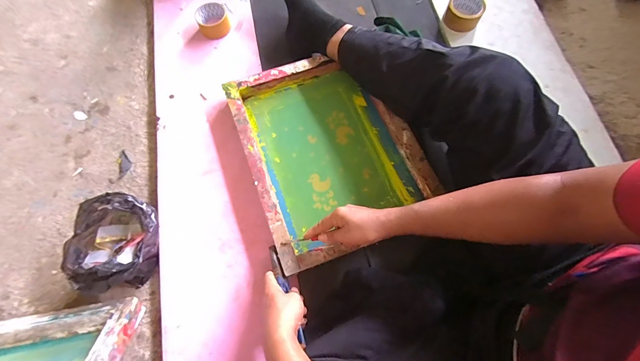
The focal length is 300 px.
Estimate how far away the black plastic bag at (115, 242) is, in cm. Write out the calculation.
Edge pixels: (105, 192), (105, 292)
Physical span ~ 19.2 cm
Apparent span = 292 - 192 = 100 px
Depth = focal length * physical span / apparent span = 300 * 19.2 / 100 = 57.6 cm
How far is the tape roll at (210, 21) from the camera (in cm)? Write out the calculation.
Edge pixels: (212, 2), (212, 39)
Physical span ~ 10.2 cm
Apparent span = 39 - 2 = 37 px
Depth = focal length * physical span / apparent span = 300 * 10.2 / 37 = 82.7 cm
